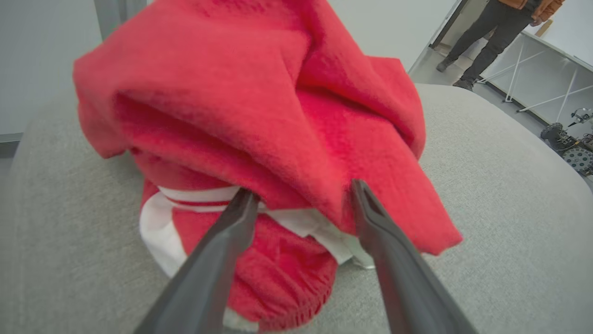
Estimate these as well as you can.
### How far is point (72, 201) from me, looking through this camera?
around 144mm

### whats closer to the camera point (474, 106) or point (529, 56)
point (474, 106)

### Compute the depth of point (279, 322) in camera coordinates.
around 102mm

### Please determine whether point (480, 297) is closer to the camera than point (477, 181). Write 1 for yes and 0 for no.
1

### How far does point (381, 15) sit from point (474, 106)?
around 373mm

